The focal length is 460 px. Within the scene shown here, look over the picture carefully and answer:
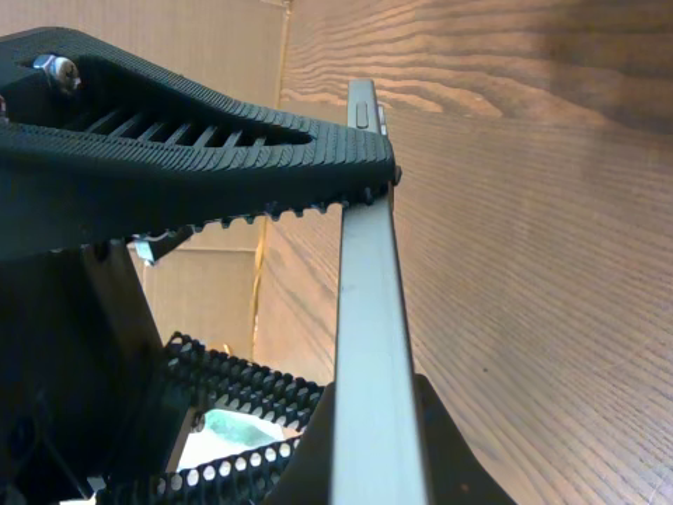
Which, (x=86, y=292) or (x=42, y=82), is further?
(x=86, y=292)

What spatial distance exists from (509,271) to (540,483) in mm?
107

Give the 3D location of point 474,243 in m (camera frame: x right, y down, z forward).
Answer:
(0.084, -0.006, 0.270)

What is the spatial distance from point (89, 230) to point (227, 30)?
671 mm

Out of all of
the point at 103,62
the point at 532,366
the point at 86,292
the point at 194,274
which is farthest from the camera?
the point at 194,274

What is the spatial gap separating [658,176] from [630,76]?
0.148 feet

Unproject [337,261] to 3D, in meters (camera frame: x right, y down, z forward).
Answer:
(0.002, 0.009, 0.471)

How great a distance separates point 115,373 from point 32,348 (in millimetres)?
32

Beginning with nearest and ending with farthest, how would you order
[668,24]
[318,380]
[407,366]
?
[407,366], [668,24], [318,380]

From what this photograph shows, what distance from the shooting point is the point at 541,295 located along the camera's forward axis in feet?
0.723

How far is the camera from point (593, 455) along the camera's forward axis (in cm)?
19.1

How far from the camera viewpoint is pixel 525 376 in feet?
0.751

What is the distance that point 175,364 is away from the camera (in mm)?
149

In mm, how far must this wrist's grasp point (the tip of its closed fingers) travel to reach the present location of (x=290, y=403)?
46

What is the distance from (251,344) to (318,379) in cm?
34.3

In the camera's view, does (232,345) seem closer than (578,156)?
No

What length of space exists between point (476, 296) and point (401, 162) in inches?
5.21

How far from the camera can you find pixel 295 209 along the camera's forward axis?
0.235ft

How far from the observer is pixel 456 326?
28.4 cm

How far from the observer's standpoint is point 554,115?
21.6cm

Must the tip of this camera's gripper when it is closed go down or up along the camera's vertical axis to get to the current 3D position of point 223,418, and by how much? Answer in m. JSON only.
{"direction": "down", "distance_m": 0.018}

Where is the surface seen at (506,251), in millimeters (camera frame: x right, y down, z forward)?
(94, 0, 244)

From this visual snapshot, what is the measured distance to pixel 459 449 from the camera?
6.4 centimetres

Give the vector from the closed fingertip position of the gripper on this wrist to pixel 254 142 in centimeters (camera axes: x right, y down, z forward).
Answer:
(-2.1, -5.4, -1.2)

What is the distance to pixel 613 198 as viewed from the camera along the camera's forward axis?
0.185 m

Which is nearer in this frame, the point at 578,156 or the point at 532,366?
the point at 578,156

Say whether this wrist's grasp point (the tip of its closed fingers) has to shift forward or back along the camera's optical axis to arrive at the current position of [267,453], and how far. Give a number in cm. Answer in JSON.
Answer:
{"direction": "forward", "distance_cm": 2.5}
